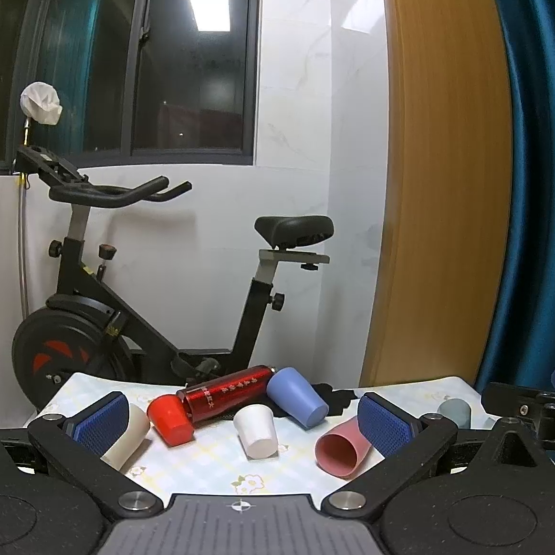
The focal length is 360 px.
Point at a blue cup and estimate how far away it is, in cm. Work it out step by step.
Location: (297, 403)
Edge pixels: (273, 374), (321, 422)
Size in pixels = √((321 − 273)² + (422 − 374)²) = 68 px
True size ≈ 11.6 cm
Distance = focal length × true size / size in pixels = 360 × 11.6 / 68 = 61.4 cm
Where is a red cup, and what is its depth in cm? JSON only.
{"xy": [170, 421], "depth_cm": 49.9}
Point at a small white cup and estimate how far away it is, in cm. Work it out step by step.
Location: (258, 430)
Edge pixels: (238, 436), (275, 428)
Size in pixels = √((275 − 238)² + (436 − 428)²) = 38 px
True size ≈ 5.5 cm
Distance = focal length × true size / size in pixels = 360 × 5.5 / 38 = 52.1 cm
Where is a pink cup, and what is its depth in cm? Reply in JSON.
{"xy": [342, 449], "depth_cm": 47.7}
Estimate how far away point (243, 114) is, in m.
1.146
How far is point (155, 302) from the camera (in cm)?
126.0
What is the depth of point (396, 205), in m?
0.630
